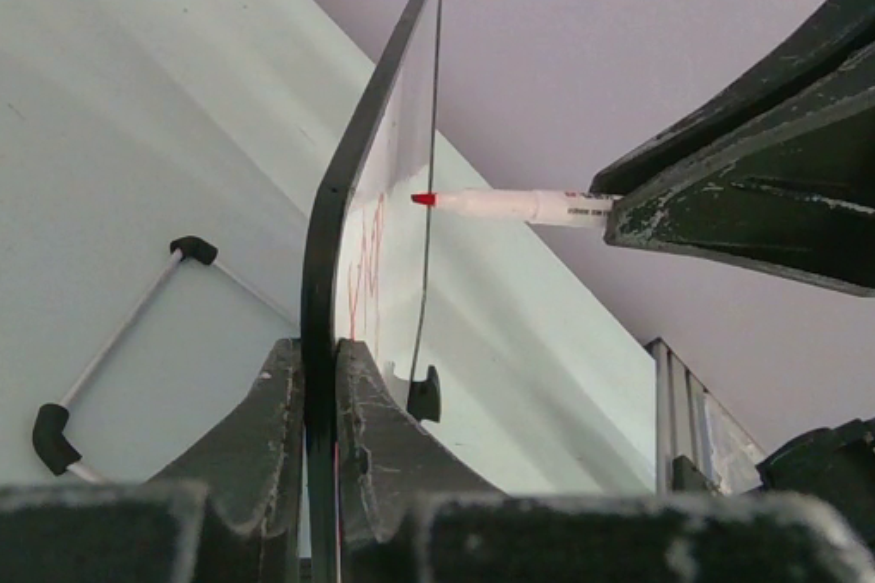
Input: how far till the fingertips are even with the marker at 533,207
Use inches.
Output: 2.7 in
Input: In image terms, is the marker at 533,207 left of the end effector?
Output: No
